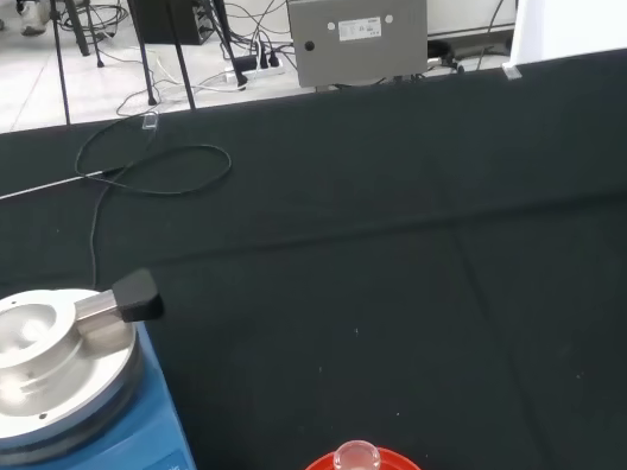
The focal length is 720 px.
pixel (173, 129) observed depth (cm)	96.2
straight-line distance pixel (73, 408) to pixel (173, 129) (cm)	54.9
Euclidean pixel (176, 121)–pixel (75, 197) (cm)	19.0
